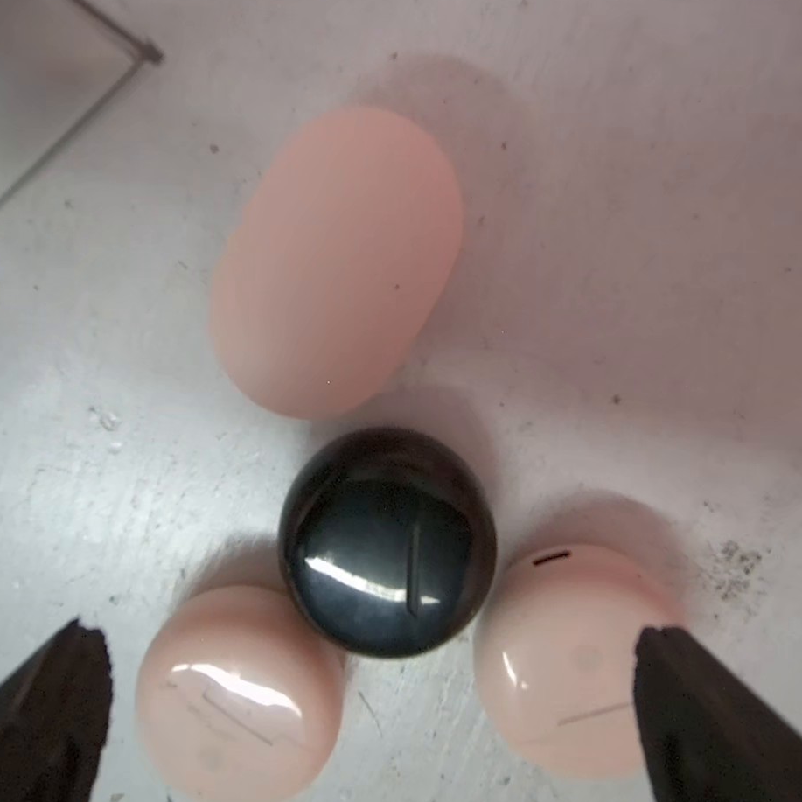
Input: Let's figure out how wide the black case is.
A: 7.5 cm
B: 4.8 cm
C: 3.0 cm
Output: B
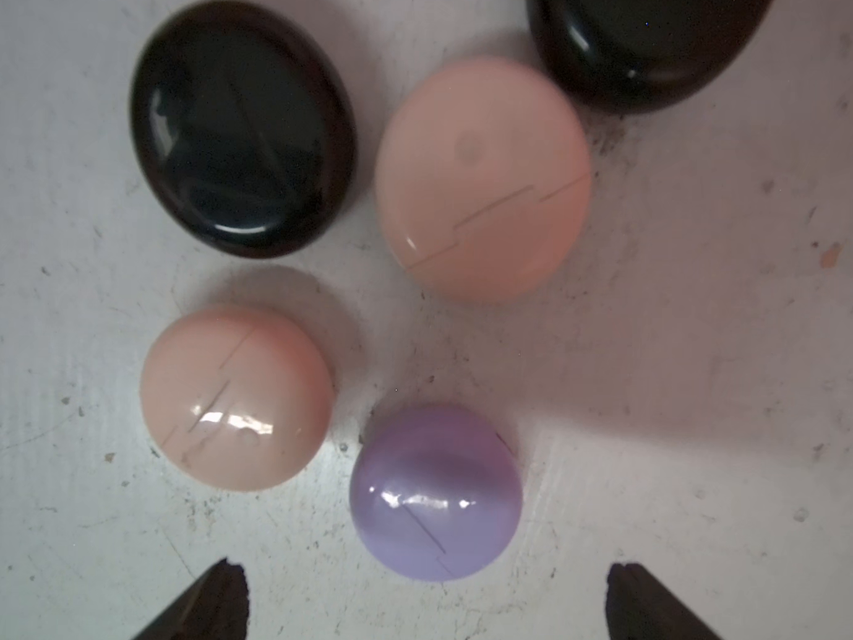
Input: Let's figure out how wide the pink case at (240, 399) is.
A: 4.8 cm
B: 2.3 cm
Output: A
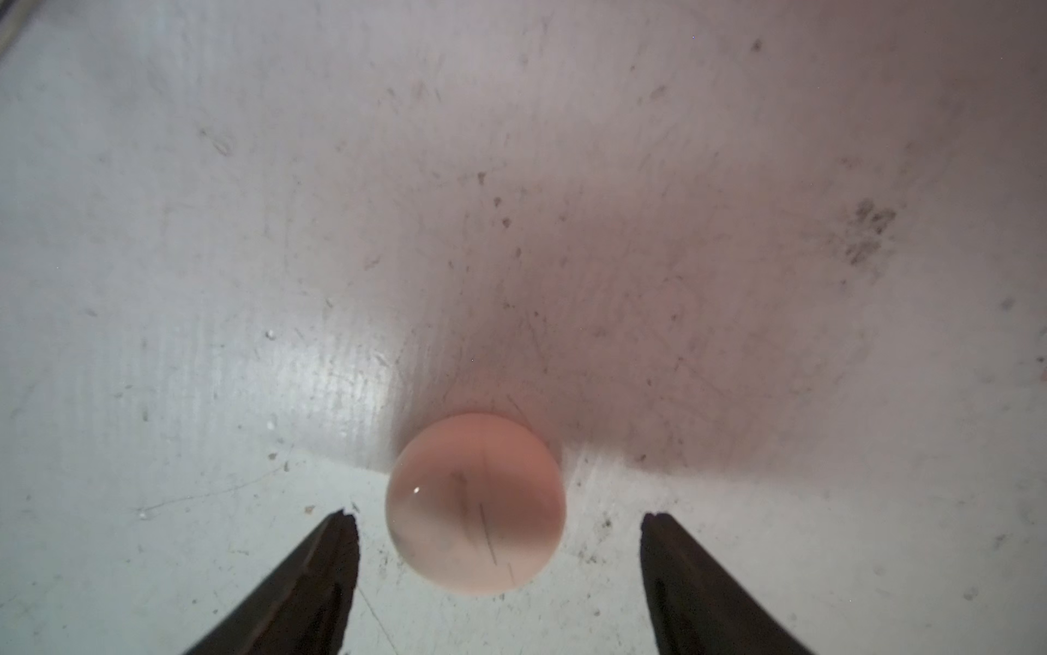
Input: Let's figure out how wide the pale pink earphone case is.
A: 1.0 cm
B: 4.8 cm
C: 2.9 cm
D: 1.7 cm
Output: B
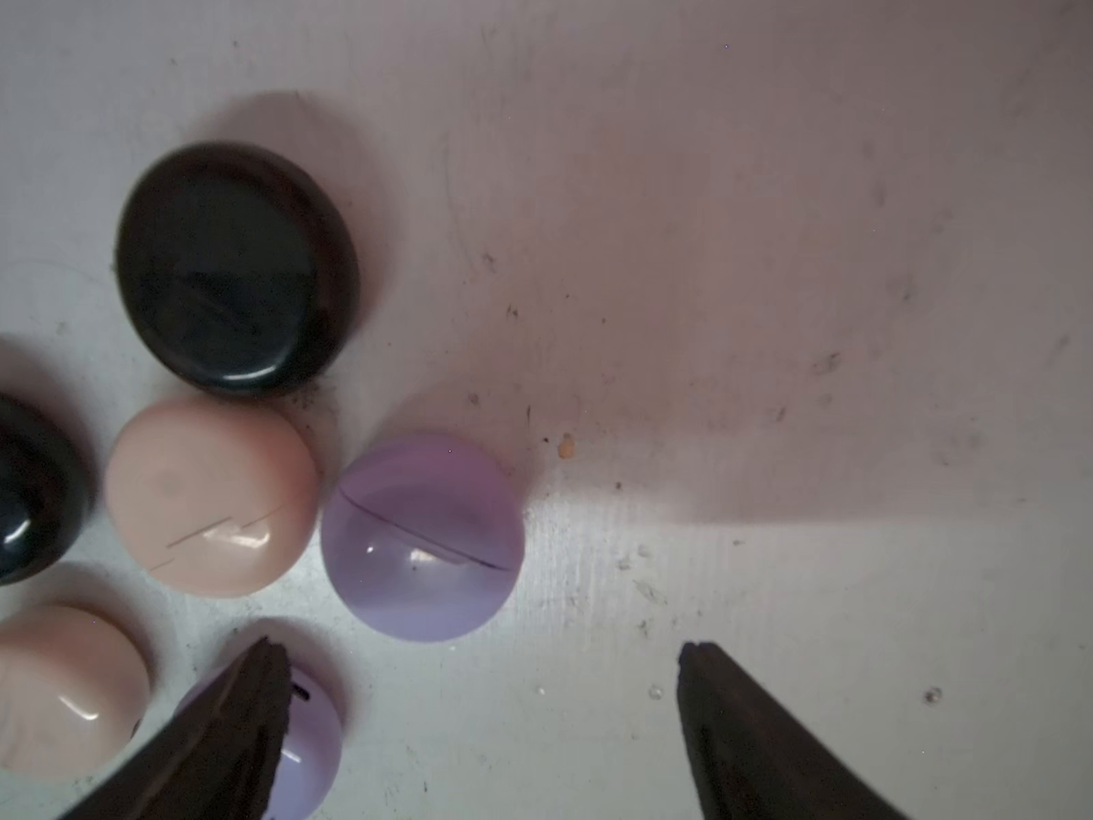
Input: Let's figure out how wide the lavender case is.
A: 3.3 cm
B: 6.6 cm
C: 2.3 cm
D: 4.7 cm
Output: D
